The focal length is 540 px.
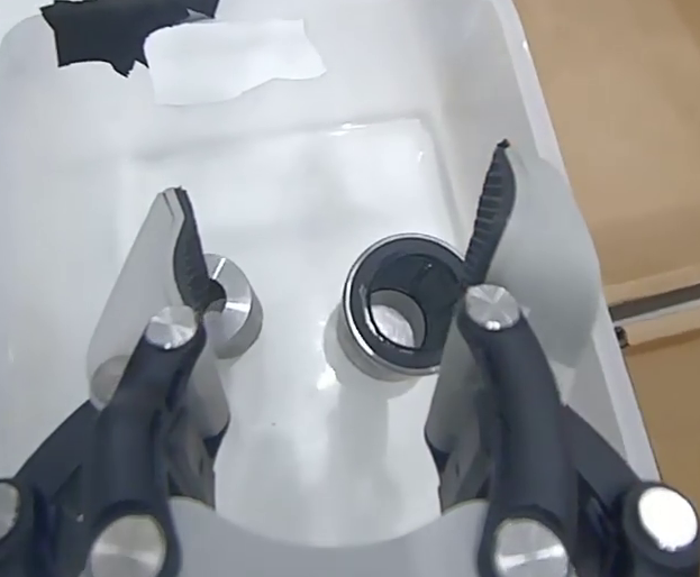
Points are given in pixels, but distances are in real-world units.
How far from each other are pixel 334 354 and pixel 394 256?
7.8 cm

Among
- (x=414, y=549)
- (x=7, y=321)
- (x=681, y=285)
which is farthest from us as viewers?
(x=681, y=285)

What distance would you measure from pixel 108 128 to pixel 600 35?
0.285 meters

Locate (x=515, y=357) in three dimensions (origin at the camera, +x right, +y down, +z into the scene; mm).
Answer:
(24, 11, 84)

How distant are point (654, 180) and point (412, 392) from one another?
17.5 cm

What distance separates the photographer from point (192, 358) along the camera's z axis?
8.8cm

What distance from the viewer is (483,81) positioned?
21.8 cm

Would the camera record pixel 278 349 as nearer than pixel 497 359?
No

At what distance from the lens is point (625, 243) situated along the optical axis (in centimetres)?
27.7

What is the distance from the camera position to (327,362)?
26.3 centimetres

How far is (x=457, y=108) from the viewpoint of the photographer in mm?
255

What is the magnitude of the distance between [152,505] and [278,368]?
194 millimetres

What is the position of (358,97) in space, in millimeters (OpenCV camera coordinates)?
(2, -97, 264)

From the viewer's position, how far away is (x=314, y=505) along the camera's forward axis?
0.827ft

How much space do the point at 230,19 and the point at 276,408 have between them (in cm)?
17.0

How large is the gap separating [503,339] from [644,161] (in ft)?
0.835

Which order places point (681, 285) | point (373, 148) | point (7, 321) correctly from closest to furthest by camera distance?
point (7, 321) → point (681, 285) → point (373, 148)

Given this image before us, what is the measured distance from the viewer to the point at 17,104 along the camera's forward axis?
7.56 inches

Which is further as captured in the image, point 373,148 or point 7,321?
point 373,148

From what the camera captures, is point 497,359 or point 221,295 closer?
point 497,359

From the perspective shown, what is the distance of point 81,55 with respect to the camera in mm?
200

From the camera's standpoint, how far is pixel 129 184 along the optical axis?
10.70 inches

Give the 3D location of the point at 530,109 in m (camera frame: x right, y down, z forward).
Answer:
(0.064, -0.063, 0.184)
